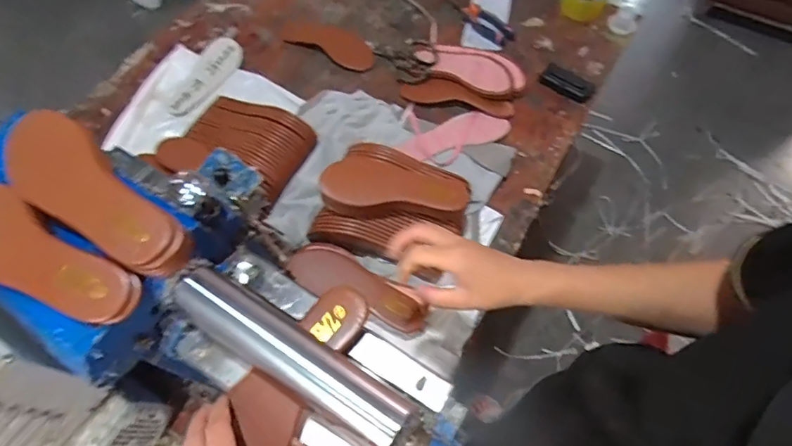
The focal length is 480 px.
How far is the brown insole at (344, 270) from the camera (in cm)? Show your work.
Edges: (290, 256), (428, 314)
Physical span ~ 23.2 cm
Apparent span = sqrt((428 - 290)**2 + (314 - 256)**2) = 150 px
Depth = focal length * physical span / apparent span = 480 * 23.2 / 150 = 74.2 cm
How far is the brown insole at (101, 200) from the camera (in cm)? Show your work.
Edges: (10, 130), (185, 262)
Physical span ~ 21.5 cm
Apparent span = sqrt((185 - 10)**2 + (262 - 130)**2) = 219 px
Depth = focal length * physical span / apparent span = 480 * 21.5 / 219 = 47.1 cm
